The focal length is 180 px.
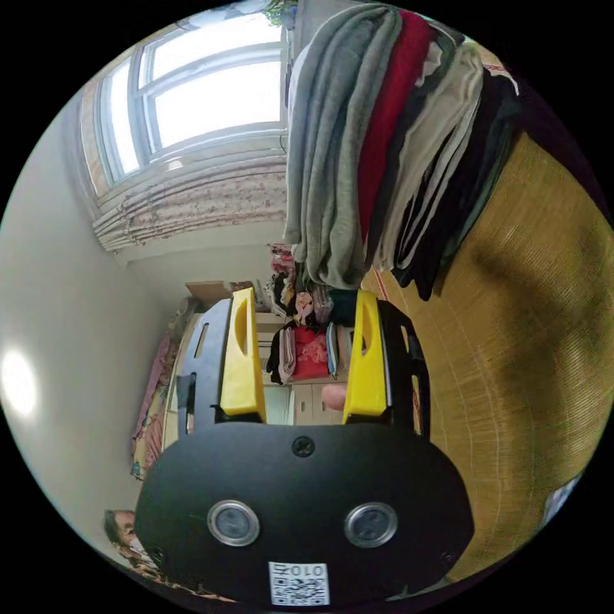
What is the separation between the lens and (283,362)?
1.56 meters

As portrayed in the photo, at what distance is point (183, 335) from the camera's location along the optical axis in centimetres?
204.6

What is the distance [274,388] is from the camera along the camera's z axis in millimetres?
1814

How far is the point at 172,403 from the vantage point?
5.252ft

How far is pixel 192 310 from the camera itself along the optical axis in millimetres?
2234

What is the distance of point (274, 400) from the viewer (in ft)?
5.73

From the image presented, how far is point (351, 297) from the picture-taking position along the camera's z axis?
1.51 meters

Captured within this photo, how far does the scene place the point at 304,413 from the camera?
1.65 m

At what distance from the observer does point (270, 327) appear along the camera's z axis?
2.20 meters
